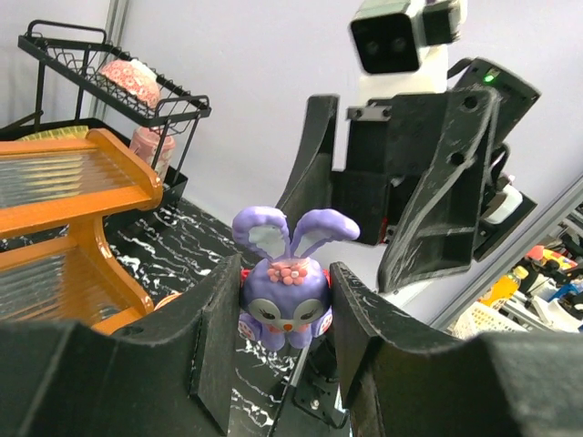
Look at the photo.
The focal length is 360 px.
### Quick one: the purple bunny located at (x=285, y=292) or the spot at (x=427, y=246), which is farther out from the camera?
The spot at (x=427, y=246) is deeper.

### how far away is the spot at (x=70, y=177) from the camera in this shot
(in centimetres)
About 30.2 cm from the camera.

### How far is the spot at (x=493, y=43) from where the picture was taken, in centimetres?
Depth: 63.4 cm.

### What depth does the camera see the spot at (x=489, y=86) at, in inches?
9.8 in, roughly.

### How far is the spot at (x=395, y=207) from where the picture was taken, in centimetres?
24.2 cm from the camera.

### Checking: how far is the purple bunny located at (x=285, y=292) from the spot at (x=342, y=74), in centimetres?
70.2 cm

